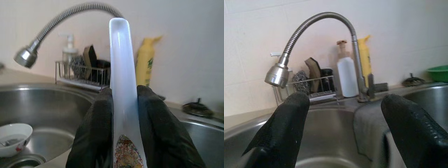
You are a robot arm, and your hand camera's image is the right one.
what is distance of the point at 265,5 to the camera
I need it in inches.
19.5
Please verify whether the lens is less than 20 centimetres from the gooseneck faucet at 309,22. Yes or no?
No
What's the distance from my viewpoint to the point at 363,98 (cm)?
42.2
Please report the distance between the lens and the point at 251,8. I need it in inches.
19.4
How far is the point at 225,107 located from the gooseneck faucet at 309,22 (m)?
0.456
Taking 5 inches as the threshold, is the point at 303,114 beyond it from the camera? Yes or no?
No
